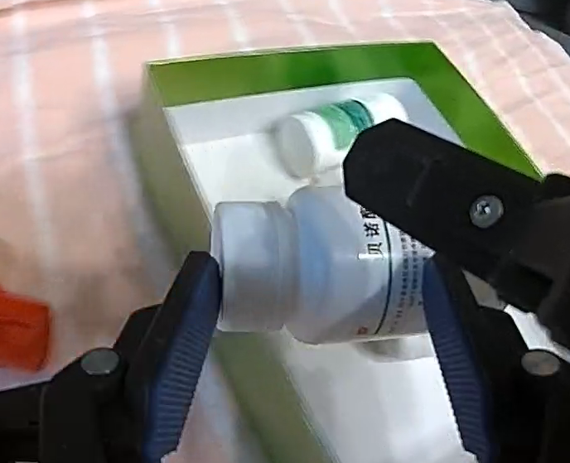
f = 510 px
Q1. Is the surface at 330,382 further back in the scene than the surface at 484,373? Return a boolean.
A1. True

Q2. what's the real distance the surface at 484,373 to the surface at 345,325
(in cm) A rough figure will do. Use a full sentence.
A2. The surface at 345,325 lies at a distance from the surface at 484,373 of about 5 cm.

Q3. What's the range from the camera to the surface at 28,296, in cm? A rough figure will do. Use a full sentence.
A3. The range from the camera to the surface at 28,296 is 23 cm.

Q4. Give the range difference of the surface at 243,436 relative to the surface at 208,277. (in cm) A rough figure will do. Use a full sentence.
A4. Measured from the camera, the surface at 243,436 sits behind the surface at 208,277 by 11 cm.

